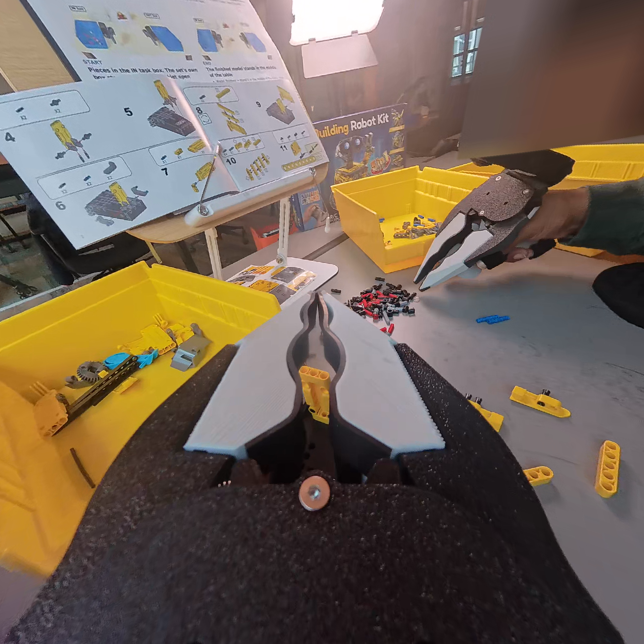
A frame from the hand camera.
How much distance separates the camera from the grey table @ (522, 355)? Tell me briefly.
Roughly 10.6 inches from the viewpoint.
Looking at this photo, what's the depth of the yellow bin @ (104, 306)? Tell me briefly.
14.4 inches.
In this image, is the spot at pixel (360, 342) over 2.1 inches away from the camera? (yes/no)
Yes
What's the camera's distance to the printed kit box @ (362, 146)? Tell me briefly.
Approximately 25.9 inches.
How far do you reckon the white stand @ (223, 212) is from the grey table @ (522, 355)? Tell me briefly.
Just about 14.2 inches.
